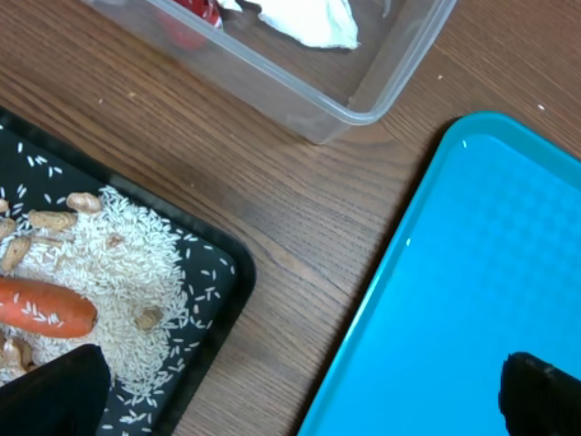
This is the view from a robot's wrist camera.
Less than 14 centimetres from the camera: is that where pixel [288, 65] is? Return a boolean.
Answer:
False
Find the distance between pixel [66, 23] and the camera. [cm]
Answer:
Around 30.0 centimetres
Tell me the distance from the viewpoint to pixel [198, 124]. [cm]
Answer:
Around 30.9 centimetres
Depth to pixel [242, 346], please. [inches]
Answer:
Around 11.8 inches
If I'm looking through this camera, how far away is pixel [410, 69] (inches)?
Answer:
Around 9.0 inches
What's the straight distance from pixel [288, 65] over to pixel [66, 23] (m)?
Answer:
Around 0.161 metres
